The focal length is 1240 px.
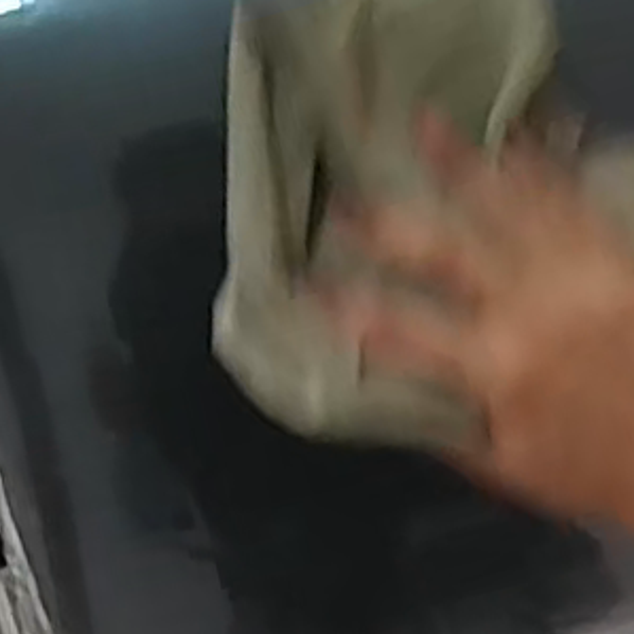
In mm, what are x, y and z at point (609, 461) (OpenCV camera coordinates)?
(91, 45, 392)

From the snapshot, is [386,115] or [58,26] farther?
[58,26]

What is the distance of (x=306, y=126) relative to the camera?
0.399 metres

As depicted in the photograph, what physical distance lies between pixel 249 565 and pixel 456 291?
1.070 feet

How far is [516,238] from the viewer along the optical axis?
0.403m

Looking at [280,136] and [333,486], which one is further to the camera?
[333,486]

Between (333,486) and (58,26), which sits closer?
(58,26)

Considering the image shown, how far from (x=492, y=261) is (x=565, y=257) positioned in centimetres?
2.5

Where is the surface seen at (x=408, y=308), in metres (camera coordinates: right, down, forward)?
(0.029, -0.003, 0.393)

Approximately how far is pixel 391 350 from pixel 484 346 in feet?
0.095

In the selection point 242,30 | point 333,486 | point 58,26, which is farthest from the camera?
point 333,486

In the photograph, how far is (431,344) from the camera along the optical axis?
15.33 inches

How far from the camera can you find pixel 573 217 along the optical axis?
1.345ft

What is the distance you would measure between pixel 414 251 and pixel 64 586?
0.702ft

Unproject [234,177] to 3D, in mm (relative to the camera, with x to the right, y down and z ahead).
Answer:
(-27, -46, 401)

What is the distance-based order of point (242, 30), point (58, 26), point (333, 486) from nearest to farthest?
1. point (242, 30)
2. point (58, 26)
3. point (333, 486)

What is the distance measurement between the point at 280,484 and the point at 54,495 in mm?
218

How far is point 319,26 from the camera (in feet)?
1.289

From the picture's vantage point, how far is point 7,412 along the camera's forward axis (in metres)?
0.461

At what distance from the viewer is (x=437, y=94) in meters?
0.412

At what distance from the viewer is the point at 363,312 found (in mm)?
395

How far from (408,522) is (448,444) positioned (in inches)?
13.31

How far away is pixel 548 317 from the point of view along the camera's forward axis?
393 mm
